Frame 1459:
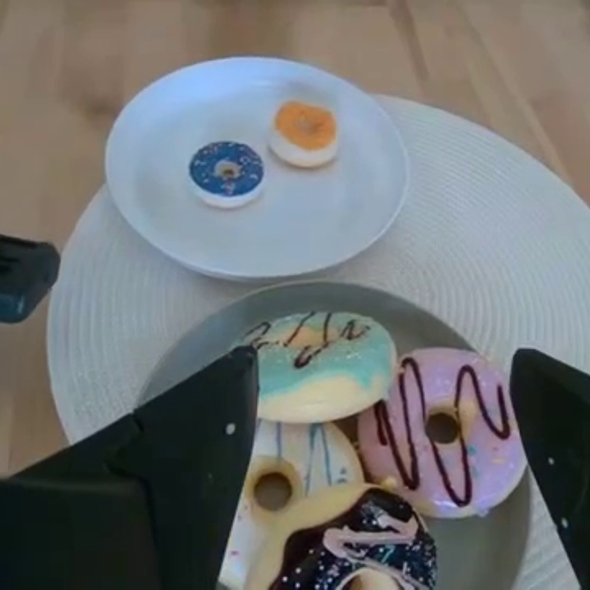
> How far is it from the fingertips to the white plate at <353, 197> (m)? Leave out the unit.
0.26
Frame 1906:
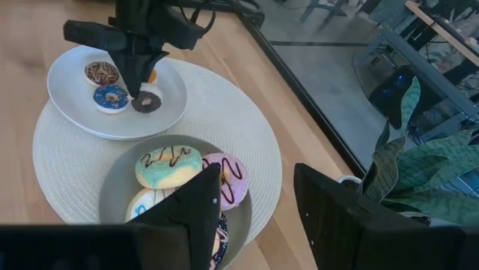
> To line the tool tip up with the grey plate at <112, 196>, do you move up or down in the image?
down
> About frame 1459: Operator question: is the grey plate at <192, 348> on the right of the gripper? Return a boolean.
false
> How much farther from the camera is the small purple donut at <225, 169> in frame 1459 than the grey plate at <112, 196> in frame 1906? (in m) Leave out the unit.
0.06
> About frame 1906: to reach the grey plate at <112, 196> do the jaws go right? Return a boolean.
false
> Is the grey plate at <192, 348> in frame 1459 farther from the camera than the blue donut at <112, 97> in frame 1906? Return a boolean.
false
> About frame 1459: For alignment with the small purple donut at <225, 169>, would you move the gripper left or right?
left
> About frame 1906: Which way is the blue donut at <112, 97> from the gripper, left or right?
left
